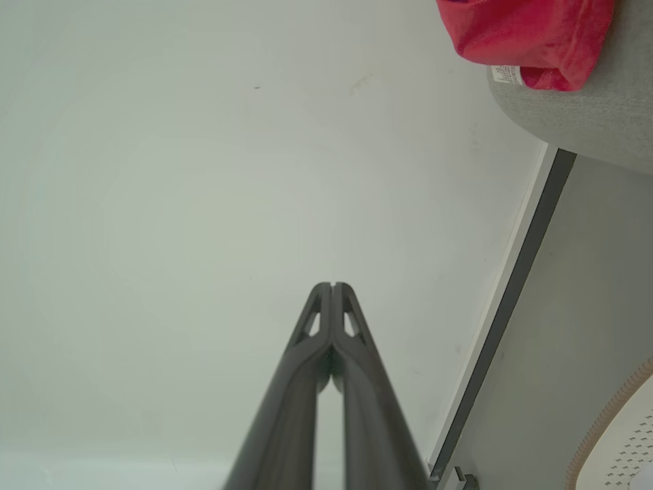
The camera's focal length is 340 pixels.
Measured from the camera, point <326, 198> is 64.1 cm away.
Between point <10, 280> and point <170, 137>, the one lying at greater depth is point <10, 280>.
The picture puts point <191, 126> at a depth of 58.4 cm.
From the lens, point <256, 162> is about 61.2 cm away.
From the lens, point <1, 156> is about 58.7 cm away.
